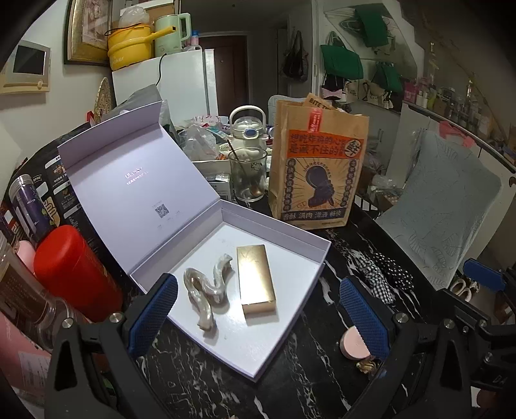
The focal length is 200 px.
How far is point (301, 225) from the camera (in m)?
0.375
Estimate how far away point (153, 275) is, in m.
0.280
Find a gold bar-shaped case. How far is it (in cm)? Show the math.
Pixel: (256, 280)
Edge pixels: (239, 282), (271, 277)
Size in pixels = sqrt((271 - 239)^2 + (282 - 277)^2) = 32 px
Actual size ≈ 4.5 cm
Distance from the camera = focal length * actual size / size in pixels = 200 * 4.5 / 32 = 28.1 cm
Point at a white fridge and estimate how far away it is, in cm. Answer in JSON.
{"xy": [184, 77], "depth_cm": 71.6}
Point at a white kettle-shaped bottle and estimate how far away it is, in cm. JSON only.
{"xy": [247, 129], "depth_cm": 45.5}
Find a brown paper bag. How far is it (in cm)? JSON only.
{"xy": [319, 168], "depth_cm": 30.9}
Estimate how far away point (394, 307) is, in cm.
24.3
